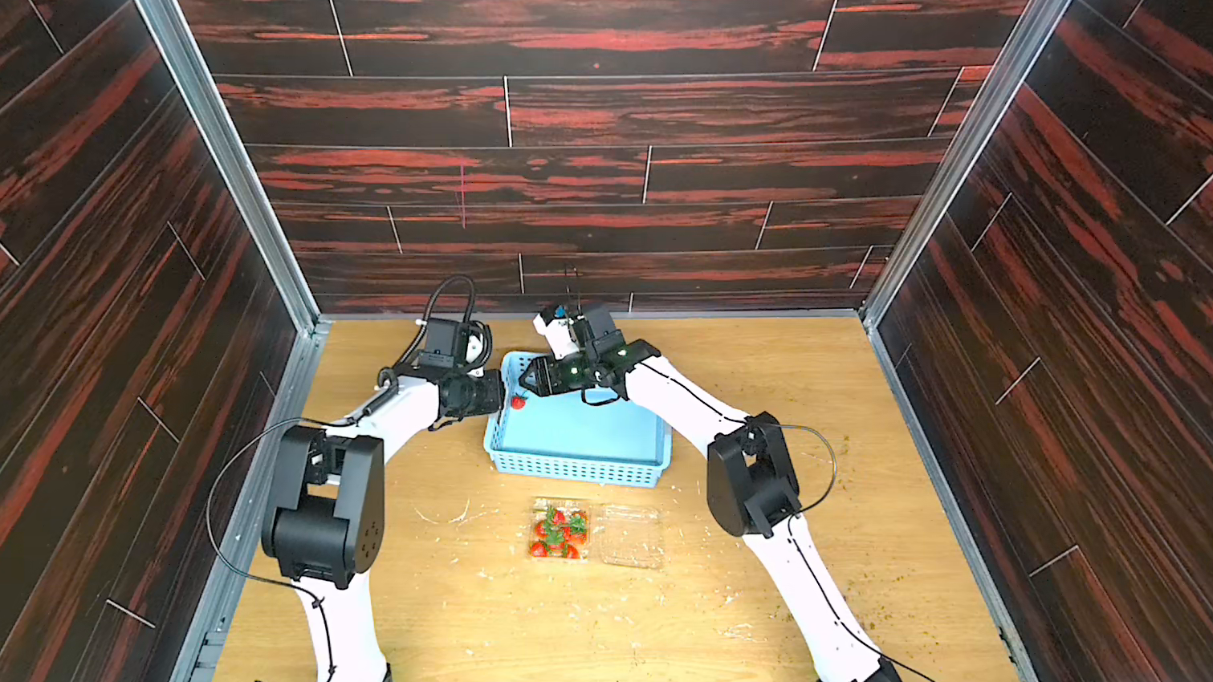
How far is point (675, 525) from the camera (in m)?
0.940
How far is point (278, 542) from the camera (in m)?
0.528
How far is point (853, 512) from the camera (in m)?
0.954
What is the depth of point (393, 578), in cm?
89.0
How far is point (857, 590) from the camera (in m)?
0.870
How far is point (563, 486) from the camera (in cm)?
97.7
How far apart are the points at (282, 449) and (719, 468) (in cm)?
44.7
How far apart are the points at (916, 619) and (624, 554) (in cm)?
42.2
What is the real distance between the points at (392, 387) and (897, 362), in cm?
101.0
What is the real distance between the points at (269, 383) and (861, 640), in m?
1.047
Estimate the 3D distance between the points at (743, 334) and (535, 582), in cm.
64.6
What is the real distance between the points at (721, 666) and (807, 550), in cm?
24.5
